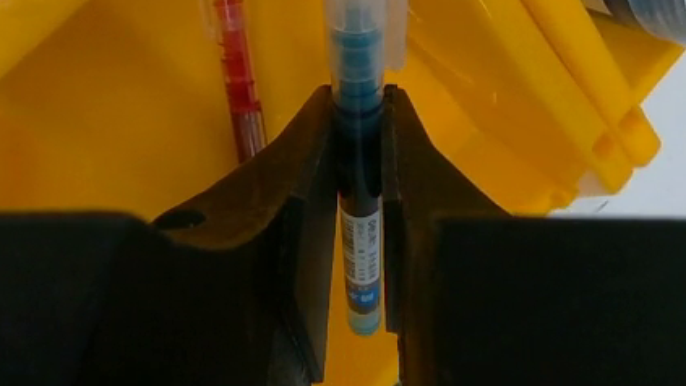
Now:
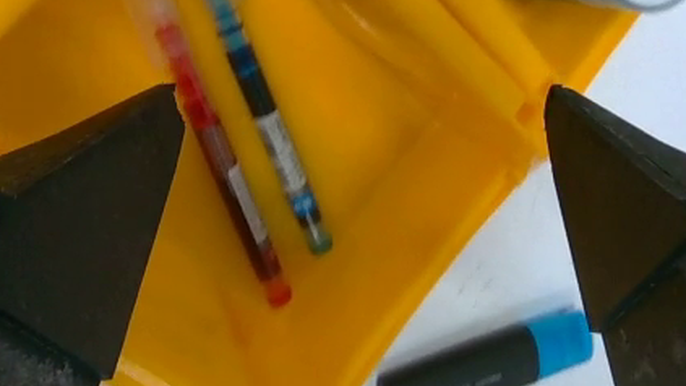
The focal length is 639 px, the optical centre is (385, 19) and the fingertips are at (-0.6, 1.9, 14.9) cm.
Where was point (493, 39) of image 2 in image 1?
[584, 67]
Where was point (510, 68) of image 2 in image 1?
[595, 99]
